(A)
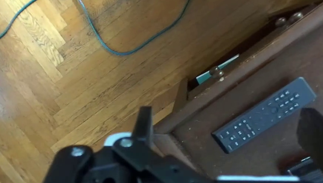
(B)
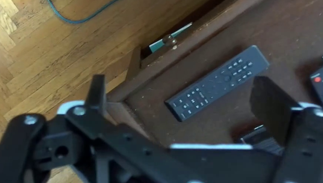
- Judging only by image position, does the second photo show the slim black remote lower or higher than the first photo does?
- higher
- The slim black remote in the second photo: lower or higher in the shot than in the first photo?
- higher
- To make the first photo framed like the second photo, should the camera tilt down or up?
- down
